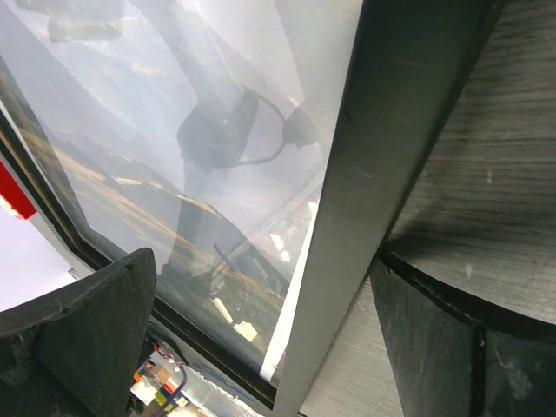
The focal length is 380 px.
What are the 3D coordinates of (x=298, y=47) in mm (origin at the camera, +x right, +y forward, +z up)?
(6, 106, 45)

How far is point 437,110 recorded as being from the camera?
0.085 metres

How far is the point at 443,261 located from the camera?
130 millimetres

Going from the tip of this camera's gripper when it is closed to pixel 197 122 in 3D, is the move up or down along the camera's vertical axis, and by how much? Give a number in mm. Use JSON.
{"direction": "up", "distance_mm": 57}

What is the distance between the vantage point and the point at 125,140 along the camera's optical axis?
0.694ft

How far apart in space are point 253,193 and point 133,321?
0.247 feet

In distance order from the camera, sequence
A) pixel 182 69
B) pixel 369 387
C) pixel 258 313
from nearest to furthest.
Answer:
1. pixel 182 69
2. pixel 369 387
3. pixel 258 313

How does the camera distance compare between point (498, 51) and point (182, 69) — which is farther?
point (182, 69)

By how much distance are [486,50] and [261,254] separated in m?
0.147

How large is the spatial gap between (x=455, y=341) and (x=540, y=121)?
0.171 feet

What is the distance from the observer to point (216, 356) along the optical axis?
0.408 meters

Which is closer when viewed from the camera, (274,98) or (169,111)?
(274,98)

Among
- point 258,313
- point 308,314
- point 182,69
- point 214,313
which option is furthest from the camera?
point 214,313

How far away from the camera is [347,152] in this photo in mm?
107

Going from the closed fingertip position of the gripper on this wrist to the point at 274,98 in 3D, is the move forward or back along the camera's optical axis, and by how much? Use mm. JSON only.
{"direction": "back", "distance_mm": 24}

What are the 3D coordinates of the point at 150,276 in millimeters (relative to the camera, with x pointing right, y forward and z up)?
(-49, 142, -26)

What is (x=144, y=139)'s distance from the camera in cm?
19.7

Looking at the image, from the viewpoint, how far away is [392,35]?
80 mm

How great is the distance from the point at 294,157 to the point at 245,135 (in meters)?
0.023

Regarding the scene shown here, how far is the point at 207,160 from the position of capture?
0.572ft

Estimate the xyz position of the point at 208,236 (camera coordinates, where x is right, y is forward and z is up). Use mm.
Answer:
(-43, 232, -17)

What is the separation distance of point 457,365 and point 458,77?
62 millimetres

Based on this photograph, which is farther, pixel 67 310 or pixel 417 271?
pixel 417 271

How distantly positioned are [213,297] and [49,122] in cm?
17.9

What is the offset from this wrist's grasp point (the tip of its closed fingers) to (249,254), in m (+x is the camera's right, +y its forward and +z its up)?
(-0.010, 0.064, -0.006)

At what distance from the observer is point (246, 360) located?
380mm

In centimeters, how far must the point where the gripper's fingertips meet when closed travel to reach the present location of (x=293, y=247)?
3.4
